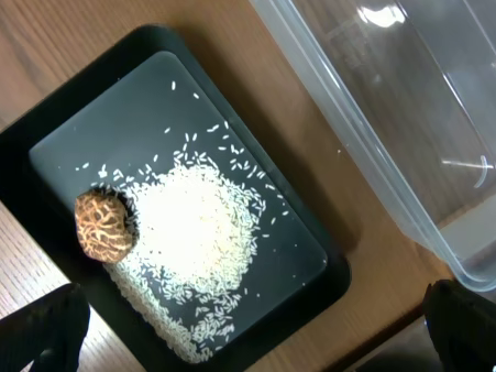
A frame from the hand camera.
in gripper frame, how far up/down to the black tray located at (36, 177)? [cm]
Down: 6.8 centimeters.
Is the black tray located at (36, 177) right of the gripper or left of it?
Left.
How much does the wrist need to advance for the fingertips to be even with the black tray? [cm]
Approx. 20.9 centimeters.
